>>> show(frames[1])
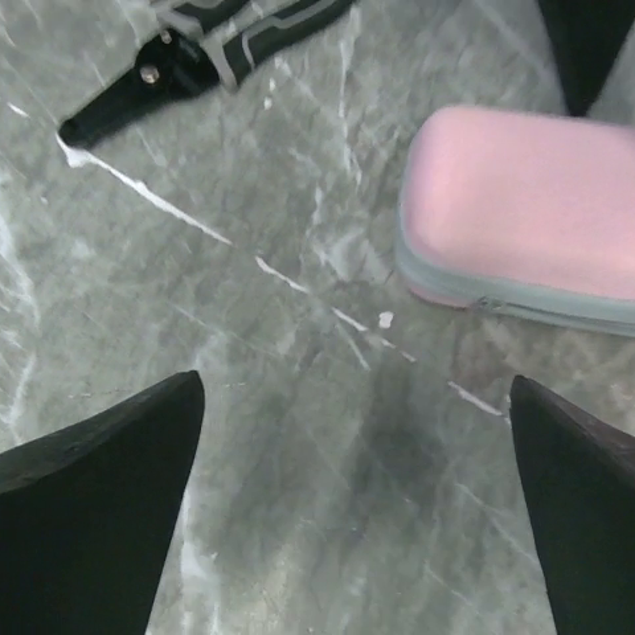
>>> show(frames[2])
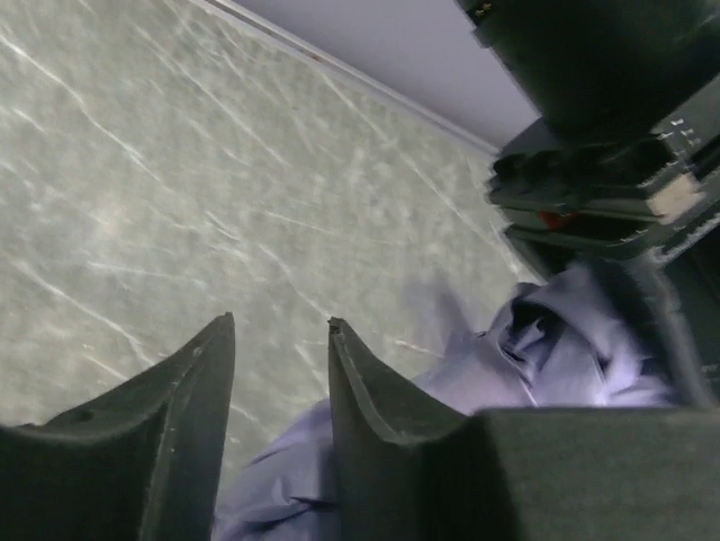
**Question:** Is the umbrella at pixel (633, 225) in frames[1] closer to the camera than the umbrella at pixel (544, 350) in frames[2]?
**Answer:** No.

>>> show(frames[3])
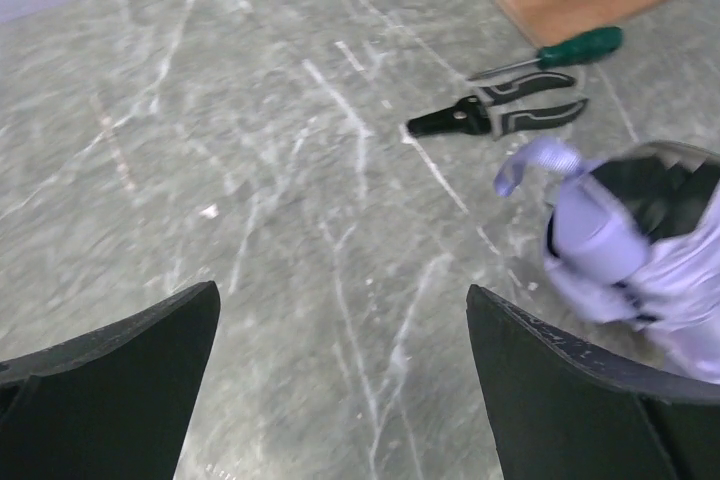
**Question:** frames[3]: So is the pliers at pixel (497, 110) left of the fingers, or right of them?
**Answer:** right

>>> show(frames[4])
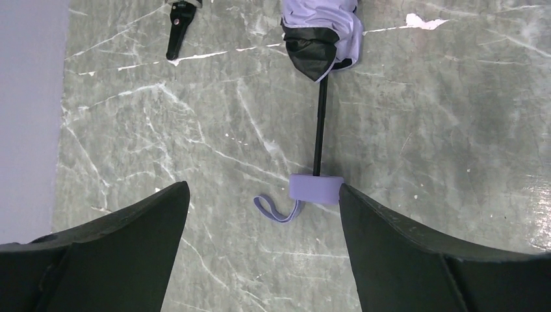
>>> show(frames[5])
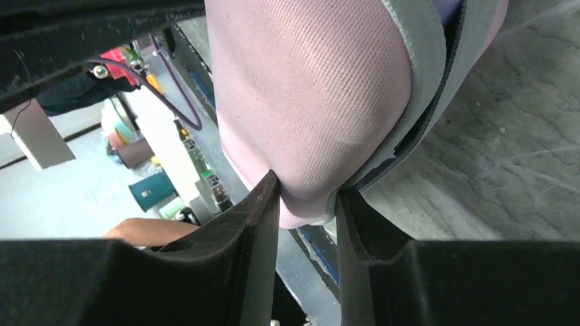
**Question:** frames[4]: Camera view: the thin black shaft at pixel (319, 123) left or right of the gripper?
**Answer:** right

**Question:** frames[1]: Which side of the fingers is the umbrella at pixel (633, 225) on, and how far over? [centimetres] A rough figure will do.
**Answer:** 10 right

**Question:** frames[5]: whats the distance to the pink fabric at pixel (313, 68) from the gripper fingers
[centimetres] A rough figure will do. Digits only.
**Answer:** 8

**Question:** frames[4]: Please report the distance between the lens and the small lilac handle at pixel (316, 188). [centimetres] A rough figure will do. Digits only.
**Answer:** 25

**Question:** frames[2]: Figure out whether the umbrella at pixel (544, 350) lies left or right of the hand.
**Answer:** right

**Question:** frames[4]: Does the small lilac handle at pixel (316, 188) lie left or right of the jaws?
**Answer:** right

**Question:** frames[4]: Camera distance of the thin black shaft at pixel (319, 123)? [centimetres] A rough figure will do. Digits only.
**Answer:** 27

